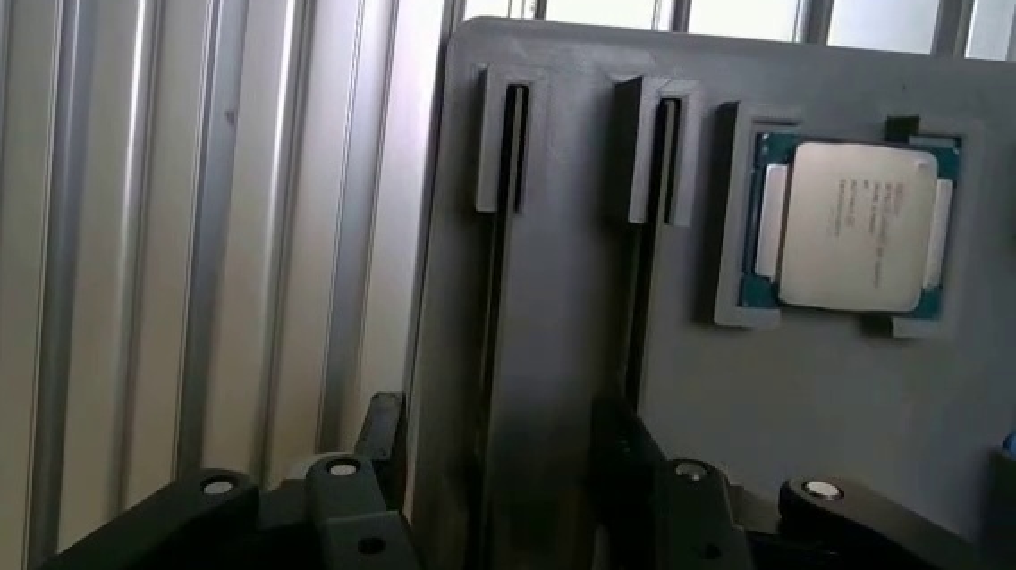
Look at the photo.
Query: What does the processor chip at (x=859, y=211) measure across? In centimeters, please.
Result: 3.7 centimeters
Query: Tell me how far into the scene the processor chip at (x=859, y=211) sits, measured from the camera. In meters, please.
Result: 0.176 meters
